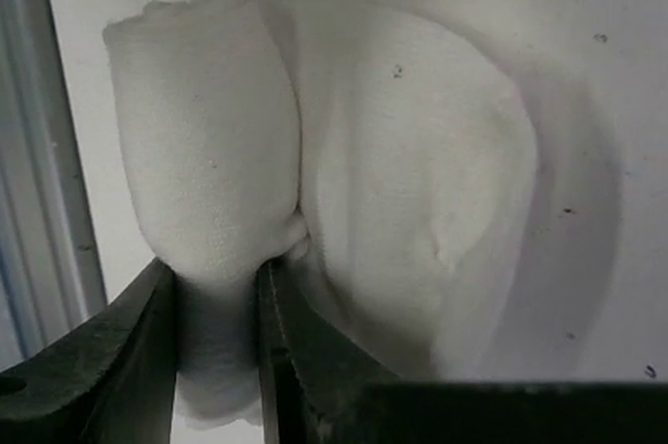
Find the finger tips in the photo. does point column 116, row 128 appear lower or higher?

higher

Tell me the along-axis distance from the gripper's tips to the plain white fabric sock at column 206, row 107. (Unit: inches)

roughly 0.3 in

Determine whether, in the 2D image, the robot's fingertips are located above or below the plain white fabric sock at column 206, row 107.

below

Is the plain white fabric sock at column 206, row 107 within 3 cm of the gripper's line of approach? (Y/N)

N

